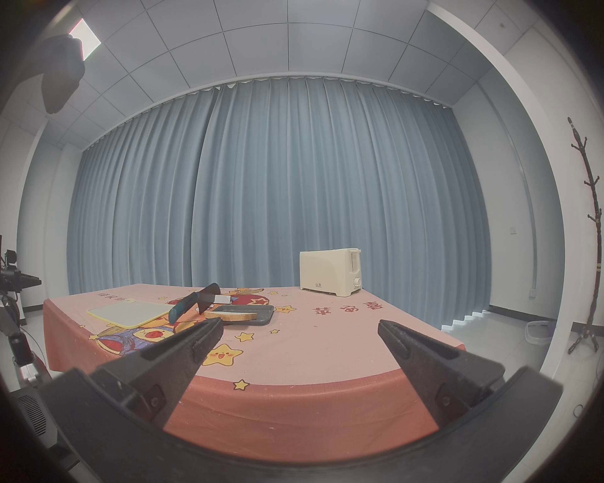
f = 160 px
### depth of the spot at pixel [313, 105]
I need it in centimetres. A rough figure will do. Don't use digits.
one hundred thirty-three centimetres

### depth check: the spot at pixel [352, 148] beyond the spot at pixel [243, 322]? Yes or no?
yes

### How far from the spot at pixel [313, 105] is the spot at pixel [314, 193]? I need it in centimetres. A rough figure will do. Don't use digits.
ninety-eight centimetres

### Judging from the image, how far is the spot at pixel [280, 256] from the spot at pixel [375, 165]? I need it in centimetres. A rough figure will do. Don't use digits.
one hundred thirteen centimetres

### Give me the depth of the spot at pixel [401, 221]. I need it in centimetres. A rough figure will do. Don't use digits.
one hundred twenty-six centimetres

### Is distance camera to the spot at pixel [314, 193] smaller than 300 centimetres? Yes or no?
yes

